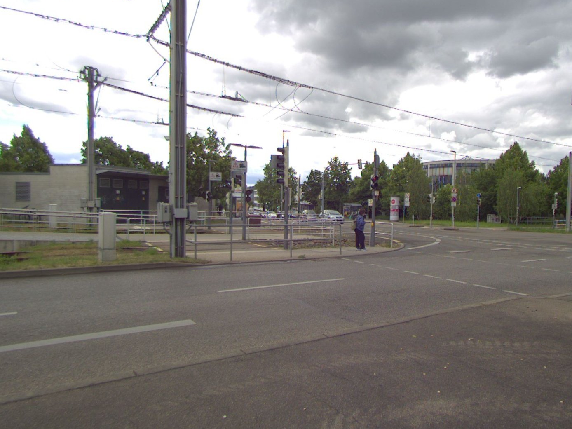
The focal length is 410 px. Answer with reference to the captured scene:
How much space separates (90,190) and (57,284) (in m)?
16.7

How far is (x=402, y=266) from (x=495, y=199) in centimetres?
5086

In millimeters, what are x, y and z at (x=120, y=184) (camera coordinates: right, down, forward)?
(-11785, -2091, 29629)

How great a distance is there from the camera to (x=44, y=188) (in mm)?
28588

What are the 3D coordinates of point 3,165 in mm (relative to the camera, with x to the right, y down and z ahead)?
(-23323, -3922, 34790)

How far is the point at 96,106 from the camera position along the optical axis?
66.6 feet

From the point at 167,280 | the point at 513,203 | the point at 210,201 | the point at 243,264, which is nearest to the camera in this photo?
the point at 167,280

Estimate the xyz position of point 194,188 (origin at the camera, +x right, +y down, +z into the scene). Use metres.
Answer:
(-7.21, -2.01, 32.41)

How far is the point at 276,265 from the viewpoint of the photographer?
1037 centimetres

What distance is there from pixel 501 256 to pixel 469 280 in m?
5.53

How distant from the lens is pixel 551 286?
311 inches

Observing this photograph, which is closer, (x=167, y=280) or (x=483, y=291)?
(x=483, y=291)

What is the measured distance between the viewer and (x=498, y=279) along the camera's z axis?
8.79 m

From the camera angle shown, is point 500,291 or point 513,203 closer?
point 500,291

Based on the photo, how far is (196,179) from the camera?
31770 millimetres

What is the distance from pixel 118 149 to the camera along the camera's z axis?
5257 cm

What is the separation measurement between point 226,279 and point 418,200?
58406mm

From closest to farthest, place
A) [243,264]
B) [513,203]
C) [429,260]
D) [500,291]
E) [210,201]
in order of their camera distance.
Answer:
[500,291] → [243,264] → [429,260] → [210,201] → [513,203]

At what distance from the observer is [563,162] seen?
6422cm

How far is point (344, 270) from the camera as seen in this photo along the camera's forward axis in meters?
9.62

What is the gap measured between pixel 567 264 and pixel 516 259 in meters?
1.43

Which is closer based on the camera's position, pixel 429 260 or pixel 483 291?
pixel 483 291

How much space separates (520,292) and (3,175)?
33.4 meters
